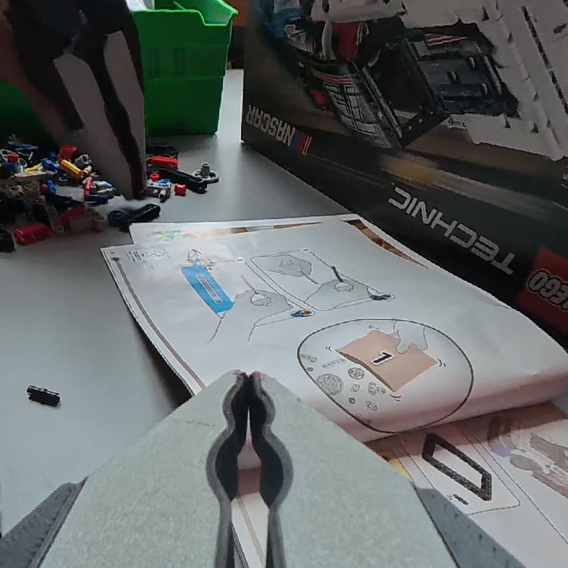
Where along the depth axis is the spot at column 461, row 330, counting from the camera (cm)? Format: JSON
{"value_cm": 31.6}
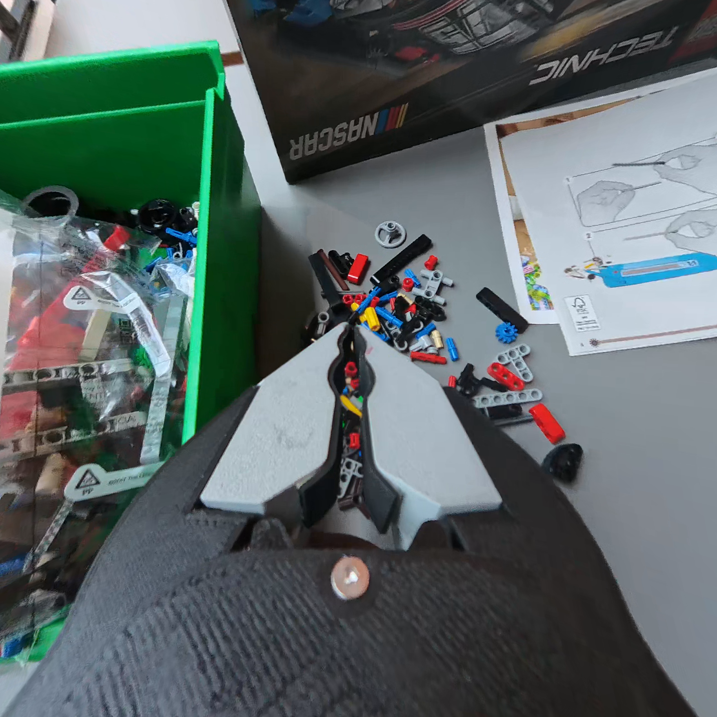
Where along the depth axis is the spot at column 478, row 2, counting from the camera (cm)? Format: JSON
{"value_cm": 19.2}
